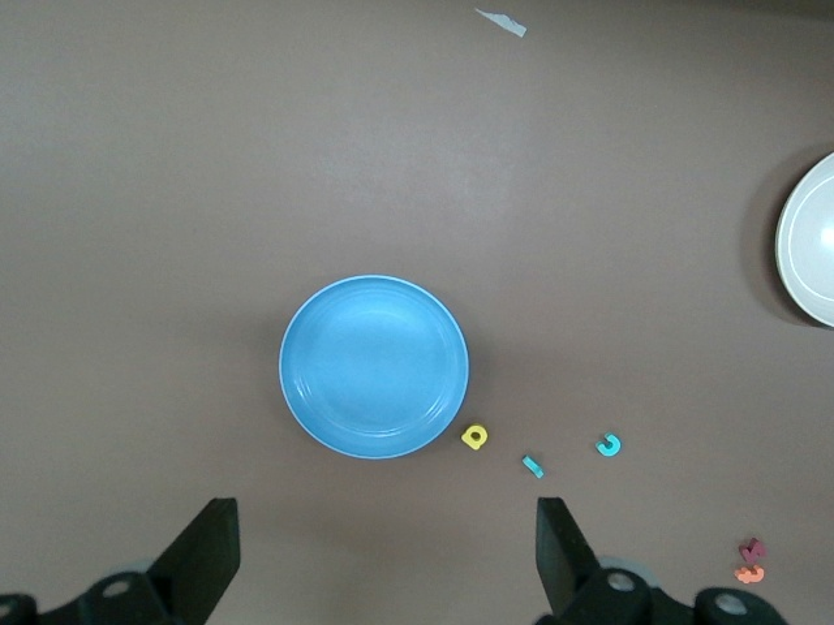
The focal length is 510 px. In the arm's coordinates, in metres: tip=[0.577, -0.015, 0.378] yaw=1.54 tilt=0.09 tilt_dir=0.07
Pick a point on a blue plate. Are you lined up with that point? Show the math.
Blue plate: pixel (374, 358)
Spot straight below the gripper: (408, 312)
Error right in the picture ~ -0.036 m
Error up in the picture ~ -0.050 m
Picture right, in the arm's axes = (cos(yaw), sin(yaw)) = (cos(1.54), sin(1.54)) = (0.031, 1.000)
Picture up, in the arm's axes = (-sin(yaw), cos(yaw)) = (-1.000, 0.031)
Move = error right * picture right + error up * picture up = -0.036 * (0.031, 1.000) + (-0.050) * (-1.000, 0.031) = (0.049, -0.038) m
Target = tip + move = (0.577, -0.015) + (0.049, -0.038) = (0.626, -0.053) m
Distance to move = sqrt(0.049**2 + (-0.038)**2) = 0.062 m
Lined up (within 0.02 m)? 0.062 >= 0.02, so no
